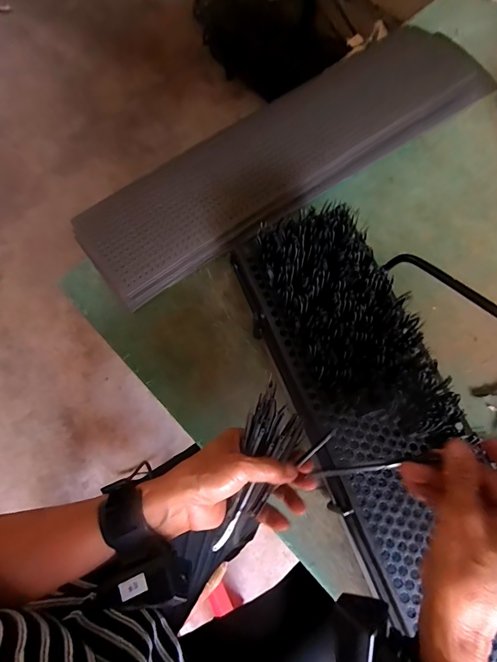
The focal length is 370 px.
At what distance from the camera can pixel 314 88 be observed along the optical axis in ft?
1.853

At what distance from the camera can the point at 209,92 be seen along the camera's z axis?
4.617 feet

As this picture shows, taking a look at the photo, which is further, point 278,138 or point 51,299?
point 51,299

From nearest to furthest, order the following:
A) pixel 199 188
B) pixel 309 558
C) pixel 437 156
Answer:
pixel 309 558 < pixel 199 188 < pixel 437 156

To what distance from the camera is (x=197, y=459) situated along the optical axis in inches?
11.86

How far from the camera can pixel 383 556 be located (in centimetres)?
31.7

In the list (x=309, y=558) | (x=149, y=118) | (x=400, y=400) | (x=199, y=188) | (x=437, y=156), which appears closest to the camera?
(x=400, y=400)

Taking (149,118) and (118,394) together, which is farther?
(149,118)

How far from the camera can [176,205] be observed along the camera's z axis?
50.6 centimetres

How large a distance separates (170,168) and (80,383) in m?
0.716

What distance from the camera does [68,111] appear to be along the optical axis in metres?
1.334

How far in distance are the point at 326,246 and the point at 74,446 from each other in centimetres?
84.4

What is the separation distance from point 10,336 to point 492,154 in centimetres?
120.3

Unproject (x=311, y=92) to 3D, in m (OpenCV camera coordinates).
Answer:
(0.090, -0.340, 0.560)

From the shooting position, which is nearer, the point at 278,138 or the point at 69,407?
the point at 278,138

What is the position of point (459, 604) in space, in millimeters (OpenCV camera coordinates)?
(120, 155, 201)

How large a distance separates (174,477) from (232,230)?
1.060ft

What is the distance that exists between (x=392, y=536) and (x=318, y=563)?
0.335 ft

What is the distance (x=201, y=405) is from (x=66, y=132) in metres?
1.254

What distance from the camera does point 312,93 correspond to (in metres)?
0.556

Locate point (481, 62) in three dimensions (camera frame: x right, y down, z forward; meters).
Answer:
(0.390, -0.446, 0.655)

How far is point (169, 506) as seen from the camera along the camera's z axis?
281 mm

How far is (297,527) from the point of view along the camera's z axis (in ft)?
1.304
